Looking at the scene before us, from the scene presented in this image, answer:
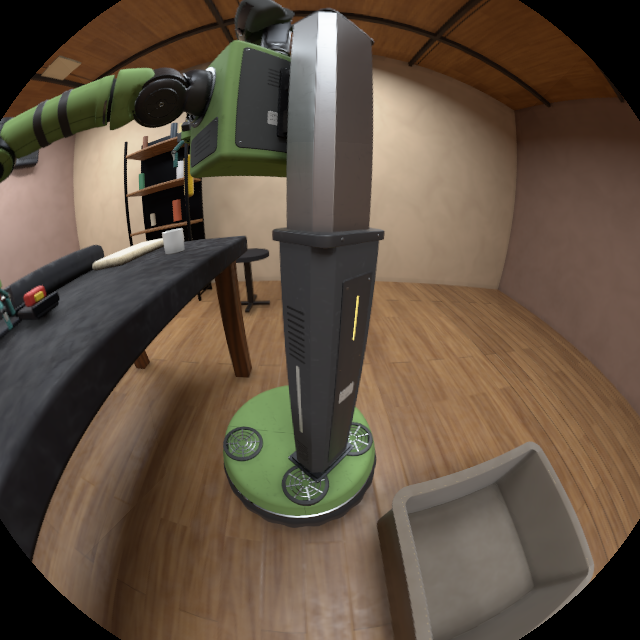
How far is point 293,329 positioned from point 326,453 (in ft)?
1.19

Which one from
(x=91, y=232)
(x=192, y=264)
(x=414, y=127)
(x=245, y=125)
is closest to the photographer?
(x=245, y=125)

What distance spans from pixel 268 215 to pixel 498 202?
3218 mm

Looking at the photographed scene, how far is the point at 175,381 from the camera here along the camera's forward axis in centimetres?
116.6

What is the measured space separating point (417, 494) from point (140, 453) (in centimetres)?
115.4

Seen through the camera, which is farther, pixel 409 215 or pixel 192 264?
pixel 409 215

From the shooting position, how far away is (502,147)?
1821 millimetres

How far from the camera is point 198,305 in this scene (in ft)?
6.92

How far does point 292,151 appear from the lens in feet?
0.78

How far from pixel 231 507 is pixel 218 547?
0.18 metres

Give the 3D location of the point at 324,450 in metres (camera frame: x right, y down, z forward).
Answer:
(0.011, 0.314, 0.485)

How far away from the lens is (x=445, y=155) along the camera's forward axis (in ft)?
6.58

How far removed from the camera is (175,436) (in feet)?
2.75

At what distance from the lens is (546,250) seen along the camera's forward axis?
1.82 meters

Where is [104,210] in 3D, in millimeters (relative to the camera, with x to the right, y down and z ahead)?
(-3207, -1630, 1994)

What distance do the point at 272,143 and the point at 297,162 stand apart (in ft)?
0.26

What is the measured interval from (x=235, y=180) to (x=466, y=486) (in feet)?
10.03

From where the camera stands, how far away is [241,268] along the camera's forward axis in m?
2.66

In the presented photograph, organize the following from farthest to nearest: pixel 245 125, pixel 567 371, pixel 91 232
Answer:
pixel 91 232, pixel 567 371, pixel 245 125

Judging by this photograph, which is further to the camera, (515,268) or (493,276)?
(493,276)

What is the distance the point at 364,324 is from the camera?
1.268 feet

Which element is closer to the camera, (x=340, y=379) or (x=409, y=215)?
(x=340, y=379)

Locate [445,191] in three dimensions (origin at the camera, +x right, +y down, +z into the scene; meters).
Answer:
(1.587, -1.625, 2.246)
